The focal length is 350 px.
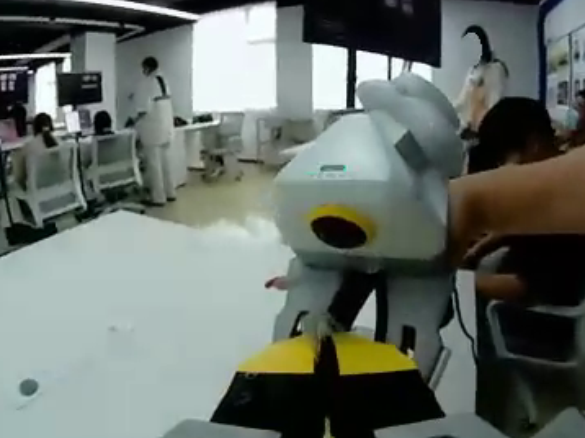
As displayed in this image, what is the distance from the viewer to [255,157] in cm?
520.7

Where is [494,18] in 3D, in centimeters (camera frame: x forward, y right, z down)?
(345.8, 266.8, -260.8)

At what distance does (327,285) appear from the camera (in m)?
0.18

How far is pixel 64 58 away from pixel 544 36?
8064 millimetres

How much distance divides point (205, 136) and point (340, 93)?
2.08 meters

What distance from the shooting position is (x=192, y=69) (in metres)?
5.50

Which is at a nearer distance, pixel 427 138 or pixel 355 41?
pixel 427 138

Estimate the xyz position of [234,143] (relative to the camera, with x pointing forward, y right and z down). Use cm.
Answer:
(486.3, -84.6, -107.7)

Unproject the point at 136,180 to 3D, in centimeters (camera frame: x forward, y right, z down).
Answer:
(318.2, -155.4, -34.0)

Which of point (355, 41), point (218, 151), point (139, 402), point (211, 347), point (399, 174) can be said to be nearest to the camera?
point (399, 174)

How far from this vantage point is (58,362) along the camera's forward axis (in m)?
0.46

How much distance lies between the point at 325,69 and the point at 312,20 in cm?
445.4

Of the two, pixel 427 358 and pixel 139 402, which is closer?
pixel 427 358

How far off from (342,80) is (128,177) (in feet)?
10.70

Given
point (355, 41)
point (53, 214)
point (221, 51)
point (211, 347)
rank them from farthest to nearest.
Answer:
point (221, 51) > point (53, 214) > point (355, 41) > point (211, 347)

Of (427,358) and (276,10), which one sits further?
(276,10)

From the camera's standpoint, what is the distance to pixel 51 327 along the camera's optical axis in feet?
1.78

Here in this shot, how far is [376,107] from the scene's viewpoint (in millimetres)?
148

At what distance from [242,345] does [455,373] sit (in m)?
0.34

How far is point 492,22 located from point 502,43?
1.069ft

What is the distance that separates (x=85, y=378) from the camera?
0.44 m

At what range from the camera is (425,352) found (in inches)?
6.04

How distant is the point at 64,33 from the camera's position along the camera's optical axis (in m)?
4.91
